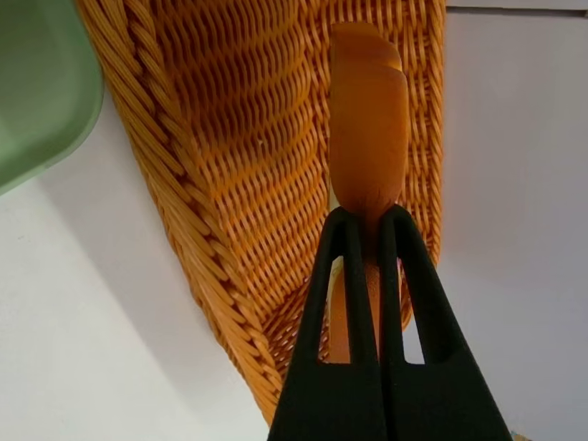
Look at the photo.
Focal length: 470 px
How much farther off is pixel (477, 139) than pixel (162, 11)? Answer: Approximately 8 cm.
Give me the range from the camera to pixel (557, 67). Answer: Approximately 24 cm.
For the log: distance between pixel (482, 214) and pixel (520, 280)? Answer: Approximately 6 cm.
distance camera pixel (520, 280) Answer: Approximately 33 cm.
